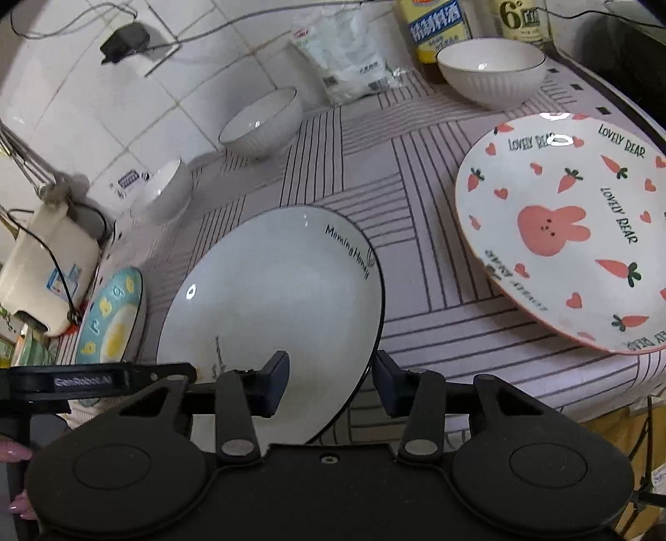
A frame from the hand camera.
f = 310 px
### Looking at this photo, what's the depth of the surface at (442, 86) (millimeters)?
317 mm

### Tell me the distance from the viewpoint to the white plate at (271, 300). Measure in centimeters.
25.2 cm

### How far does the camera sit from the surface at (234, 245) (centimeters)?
27.3 cm

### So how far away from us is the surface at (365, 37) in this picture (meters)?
0.295 m

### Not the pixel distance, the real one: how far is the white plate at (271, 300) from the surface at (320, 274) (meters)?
0.049 m

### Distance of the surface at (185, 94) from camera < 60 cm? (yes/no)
Yes

